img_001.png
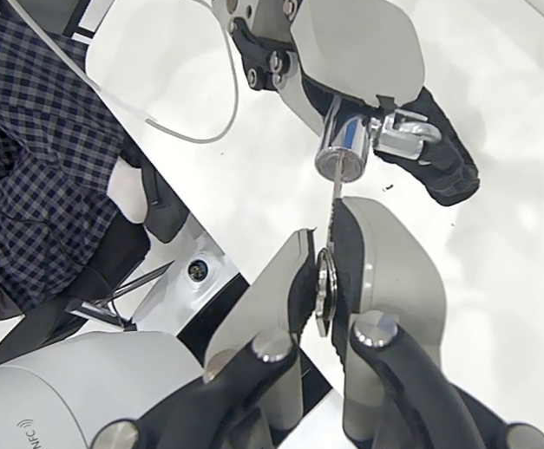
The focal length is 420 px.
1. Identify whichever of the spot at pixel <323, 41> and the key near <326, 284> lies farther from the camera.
spot at pixel <323, 41>
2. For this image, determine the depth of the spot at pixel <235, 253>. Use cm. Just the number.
54.2
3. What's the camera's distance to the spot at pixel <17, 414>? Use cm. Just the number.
36.4
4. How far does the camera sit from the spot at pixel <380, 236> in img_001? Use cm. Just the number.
10.6
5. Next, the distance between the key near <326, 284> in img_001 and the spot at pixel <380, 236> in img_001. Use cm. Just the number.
2.3
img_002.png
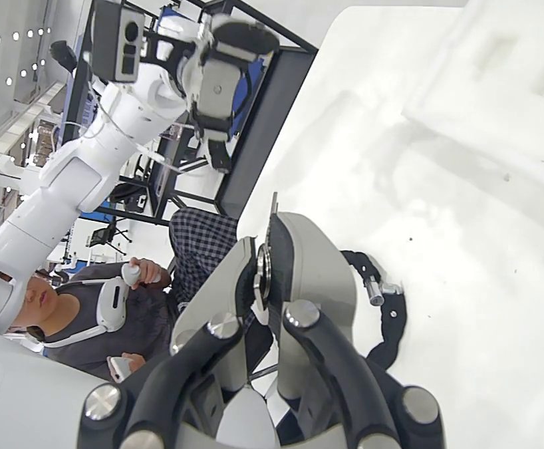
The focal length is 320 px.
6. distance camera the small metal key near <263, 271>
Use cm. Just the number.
11.8
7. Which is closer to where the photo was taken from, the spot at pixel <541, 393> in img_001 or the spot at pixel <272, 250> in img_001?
spot at pixel <541, 393> in img_001
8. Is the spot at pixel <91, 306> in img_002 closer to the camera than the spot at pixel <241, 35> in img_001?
No
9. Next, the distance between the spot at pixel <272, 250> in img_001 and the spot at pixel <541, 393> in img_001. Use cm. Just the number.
33.2
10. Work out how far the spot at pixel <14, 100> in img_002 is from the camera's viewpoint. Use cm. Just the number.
522.4
